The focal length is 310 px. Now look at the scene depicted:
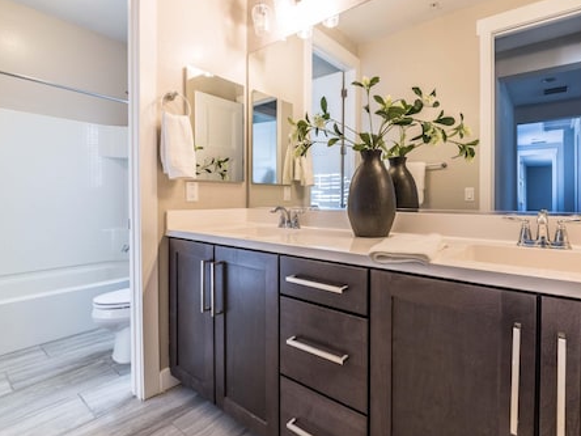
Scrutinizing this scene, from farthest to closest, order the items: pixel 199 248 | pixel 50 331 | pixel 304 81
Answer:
pixel 50 331
pixel 304 81
pixel 199 248

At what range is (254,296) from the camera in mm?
1234

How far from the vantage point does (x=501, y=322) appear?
65cm

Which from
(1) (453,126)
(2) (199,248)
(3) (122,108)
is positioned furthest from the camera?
(3) (122,108)

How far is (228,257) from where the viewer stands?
133 centimetres

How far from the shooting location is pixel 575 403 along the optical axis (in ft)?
1.86

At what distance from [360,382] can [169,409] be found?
1.12 metres

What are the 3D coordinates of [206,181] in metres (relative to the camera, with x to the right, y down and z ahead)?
(-0.48, -0.22, 1.90)

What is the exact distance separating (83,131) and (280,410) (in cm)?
289

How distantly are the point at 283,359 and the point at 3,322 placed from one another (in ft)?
6.67

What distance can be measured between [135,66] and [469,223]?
1.70 meters

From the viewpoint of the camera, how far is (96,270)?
303 centimetres

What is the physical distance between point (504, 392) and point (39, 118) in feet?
11.3

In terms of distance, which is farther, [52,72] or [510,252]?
[52,72]

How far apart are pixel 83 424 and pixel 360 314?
1394mm

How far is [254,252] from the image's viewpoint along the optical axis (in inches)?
48.0

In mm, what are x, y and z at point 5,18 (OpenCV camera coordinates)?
(-2104, -1503, 2575)

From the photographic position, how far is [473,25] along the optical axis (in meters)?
1.16

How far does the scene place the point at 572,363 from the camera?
0.57 m

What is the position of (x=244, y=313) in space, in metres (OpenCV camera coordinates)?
(-0.17, 0.37, 1.28)

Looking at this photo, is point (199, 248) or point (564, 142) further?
point (199, 248)

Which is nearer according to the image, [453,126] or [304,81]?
[453,126]

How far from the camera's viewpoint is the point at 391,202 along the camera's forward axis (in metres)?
1.21
